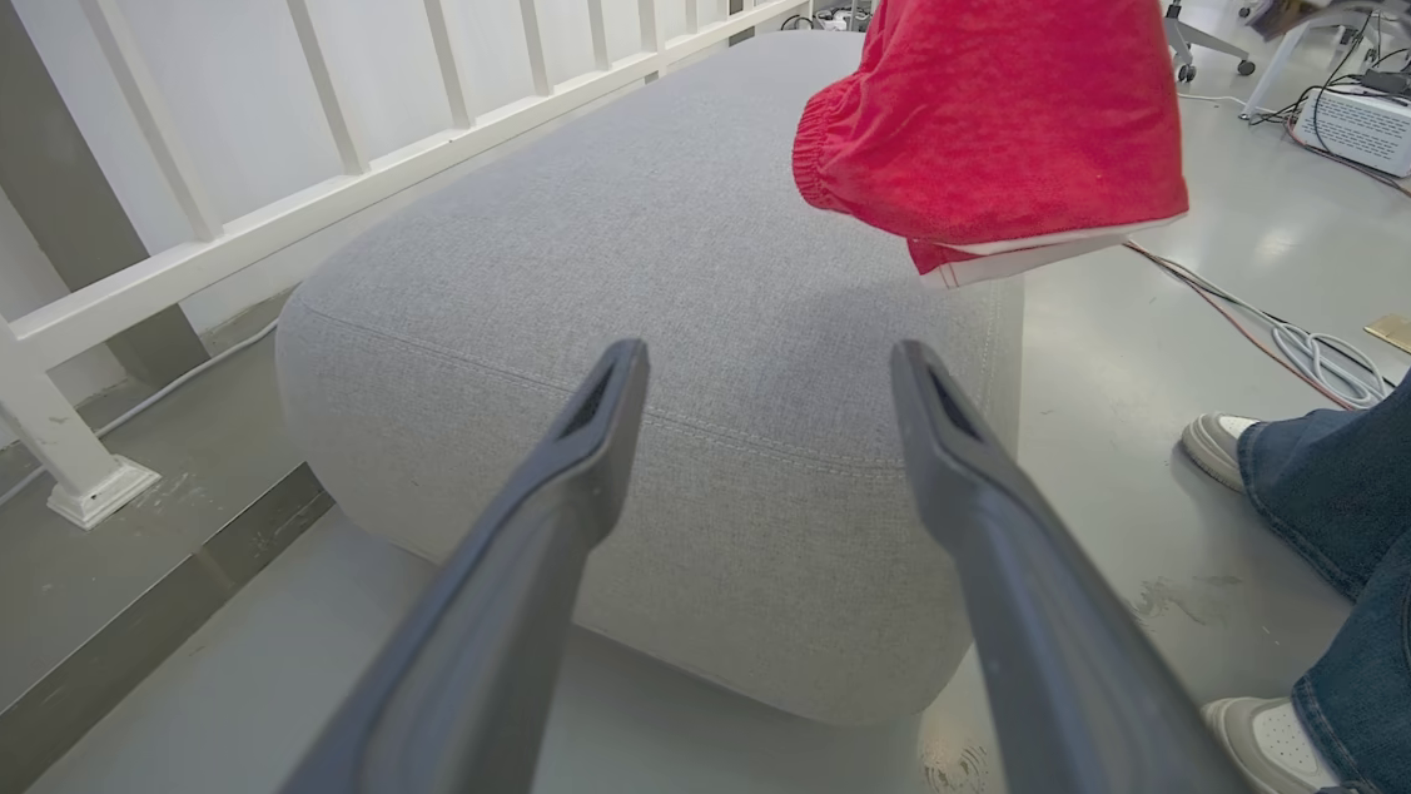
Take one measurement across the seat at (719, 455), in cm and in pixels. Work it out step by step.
True size ≈ 56.0 cm
Edge pixels: (515, 150), (894, 717)
Apparent size = √((894 - 515)² + (717 - 150)²) = 682 px
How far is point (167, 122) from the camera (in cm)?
56.0
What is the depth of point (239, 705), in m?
0.489
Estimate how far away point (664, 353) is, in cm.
36.9
